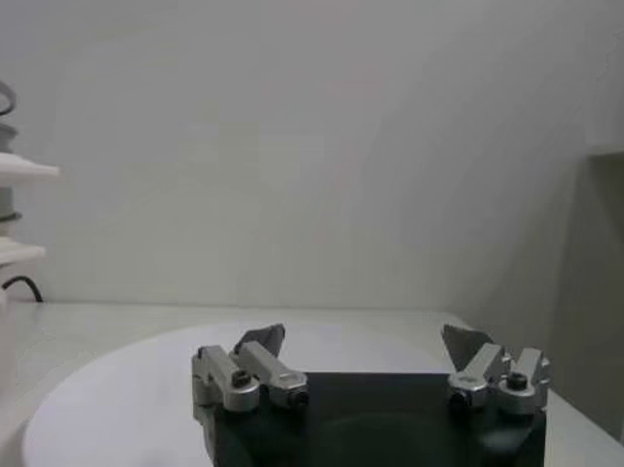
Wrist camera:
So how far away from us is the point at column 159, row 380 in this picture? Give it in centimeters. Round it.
The estimated depth of the point at column 159, row 380 from the camera is 38 cm.
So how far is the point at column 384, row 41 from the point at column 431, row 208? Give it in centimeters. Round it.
The estimated distance from the point at column 431, row 208 to the point at column 384, row 41 is 27 cm.
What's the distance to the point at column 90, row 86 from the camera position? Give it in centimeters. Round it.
From the lens, the point at column 90, row 86 is about 61 cm away.
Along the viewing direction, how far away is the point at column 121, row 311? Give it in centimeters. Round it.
The distance between the lens and the point at column 121, row 311 is 61 cm.
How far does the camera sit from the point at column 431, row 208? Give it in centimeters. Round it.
The depth of the point at column 431, row 208 is 65 cm.
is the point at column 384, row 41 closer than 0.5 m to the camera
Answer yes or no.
No.
